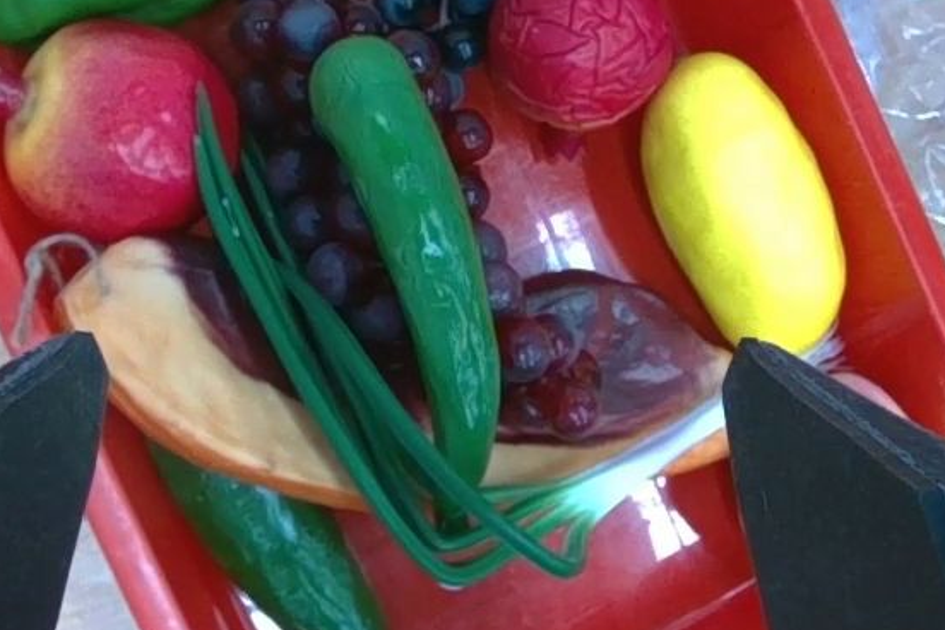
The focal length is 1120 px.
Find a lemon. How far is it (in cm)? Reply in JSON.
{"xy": [726, 160], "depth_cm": 38.7}
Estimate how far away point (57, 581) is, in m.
0.132
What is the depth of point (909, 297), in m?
0.390
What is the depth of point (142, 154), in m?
0.346
